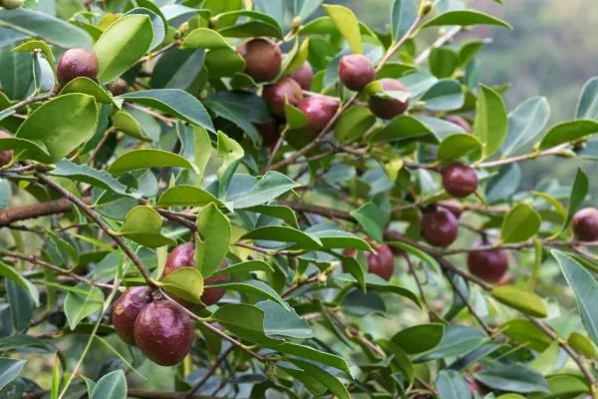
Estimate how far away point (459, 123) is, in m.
1.542
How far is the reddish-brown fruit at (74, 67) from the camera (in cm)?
115.6
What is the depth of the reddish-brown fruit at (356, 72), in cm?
135.9
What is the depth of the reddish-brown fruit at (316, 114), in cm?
139.6
